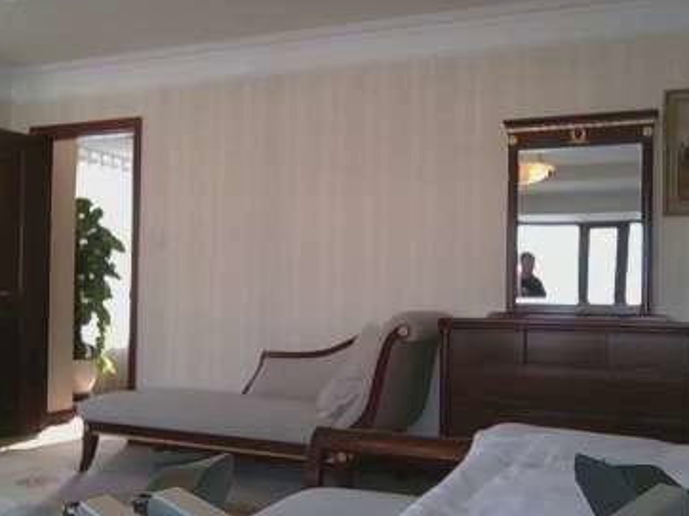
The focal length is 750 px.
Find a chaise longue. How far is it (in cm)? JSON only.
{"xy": [368, 381], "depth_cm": 336.4}
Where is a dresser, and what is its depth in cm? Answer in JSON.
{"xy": [630, 374], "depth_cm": 317.4}
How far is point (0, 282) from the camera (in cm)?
478.7
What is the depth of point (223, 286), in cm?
446.1
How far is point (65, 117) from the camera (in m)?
4.924
